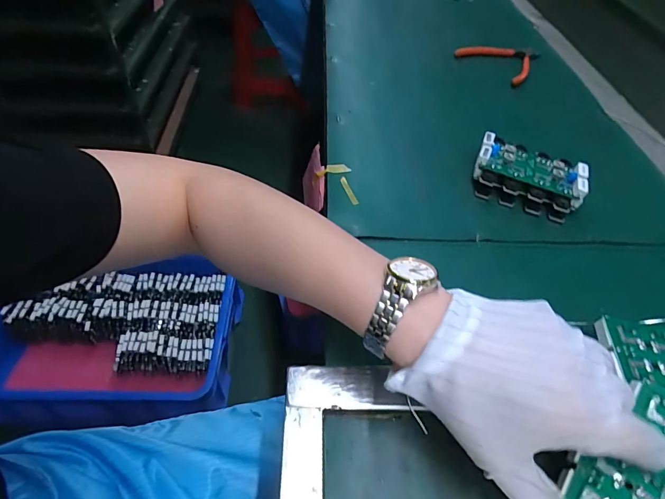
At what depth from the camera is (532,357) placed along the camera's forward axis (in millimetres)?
205

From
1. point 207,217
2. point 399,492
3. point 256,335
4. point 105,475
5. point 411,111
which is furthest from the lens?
point 256,335

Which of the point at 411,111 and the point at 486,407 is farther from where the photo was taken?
the point at 411,111

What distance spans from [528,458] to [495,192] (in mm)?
271

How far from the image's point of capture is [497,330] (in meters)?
0.218

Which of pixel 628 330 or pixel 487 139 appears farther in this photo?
pixel 487 139

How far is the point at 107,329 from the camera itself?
1.003 m

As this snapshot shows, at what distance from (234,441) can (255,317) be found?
0.805 m

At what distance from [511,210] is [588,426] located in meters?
0.259

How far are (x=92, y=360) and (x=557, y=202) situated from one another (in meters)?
1.106

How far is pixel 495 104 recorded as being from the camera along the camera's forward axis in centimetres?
62.8

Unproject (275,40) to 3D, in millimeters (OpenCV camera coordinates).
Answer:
(-278, -1019, 1935)

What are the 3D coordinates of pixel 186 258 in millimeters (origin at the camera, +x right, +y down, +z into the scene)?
(-395, 25, 1070)

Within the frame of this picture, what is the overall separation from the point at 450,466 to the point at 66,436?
0.355 m

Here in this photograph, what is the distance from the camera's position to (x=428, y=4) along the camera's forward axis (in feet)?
2.703

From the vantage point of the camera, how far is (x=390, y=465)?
24.5 cm

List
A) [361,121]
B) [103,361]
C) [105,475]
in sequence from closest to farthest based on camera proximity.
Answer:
1. [105,475]
2. [361,121]
3. [103,361]

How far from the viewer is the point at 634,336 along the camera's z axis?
284mm

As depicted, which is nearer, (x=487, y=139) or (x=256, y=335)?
(x=487, y=139)

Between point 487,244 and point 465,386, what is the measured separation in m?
0.199

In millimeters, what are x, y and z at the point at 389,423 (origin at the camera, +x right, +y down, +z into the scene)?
(38, 114, 261)

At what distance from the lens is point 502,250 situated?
0.380 meters

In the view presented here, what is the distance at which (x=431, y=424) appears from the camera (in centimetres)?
26.1
